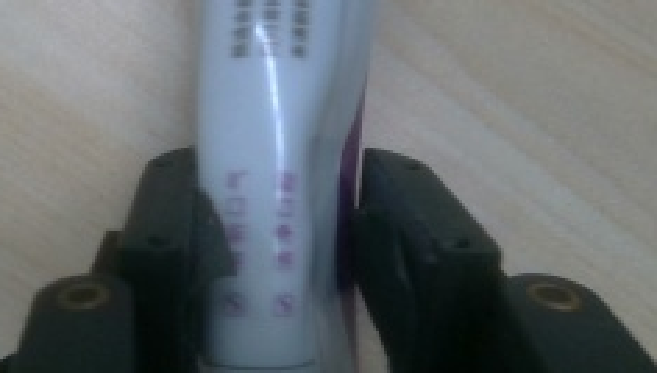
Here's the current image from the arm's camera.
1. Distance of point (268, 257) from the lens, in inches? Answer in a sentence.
Point (268, 257) is at a depth of 3.2 in.
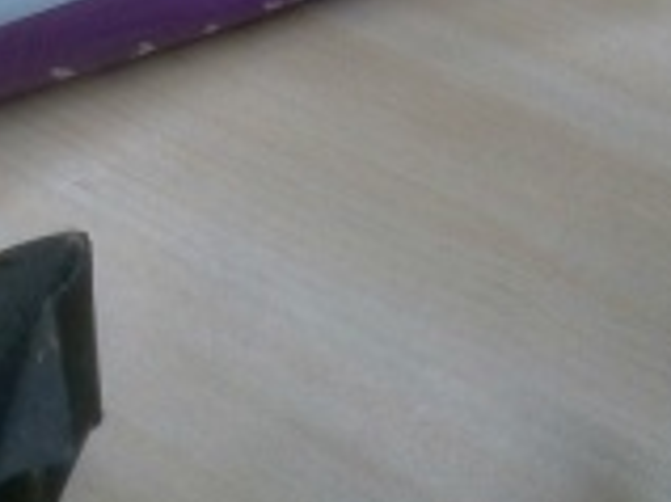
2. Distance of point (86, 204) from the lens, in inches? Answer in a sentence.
Point (86, 204) is at a depth of 5.7 in.
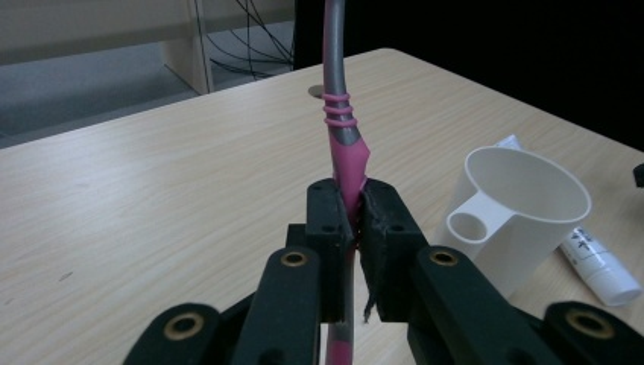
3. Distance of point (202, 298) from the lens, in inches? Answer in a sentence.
Point (202, 298) is at a depth of 9.2 in.
